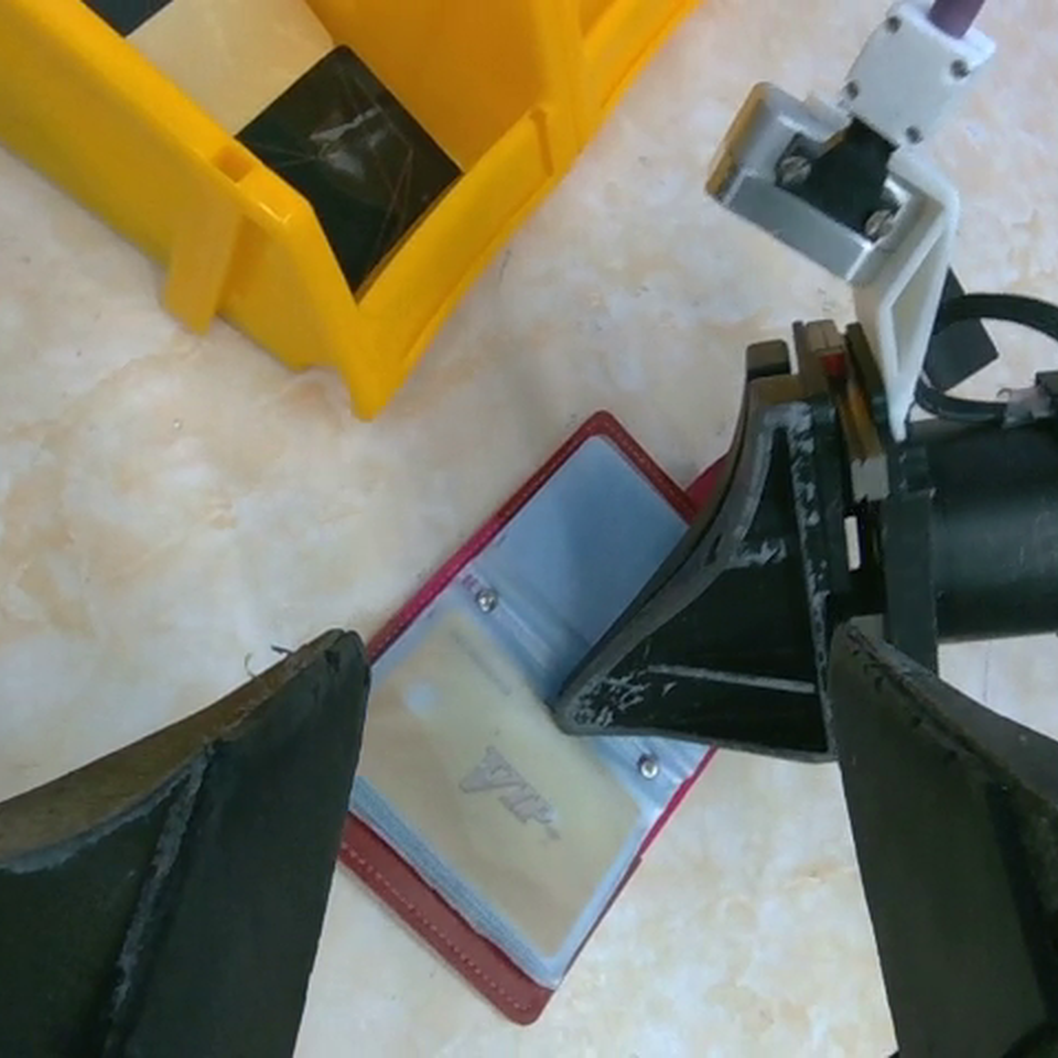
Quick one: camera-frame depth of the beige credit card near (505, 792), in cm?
27.3
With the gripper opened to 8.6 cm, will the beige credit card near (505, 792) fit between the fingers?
Yes
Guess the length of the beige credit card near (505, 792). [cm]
9.0
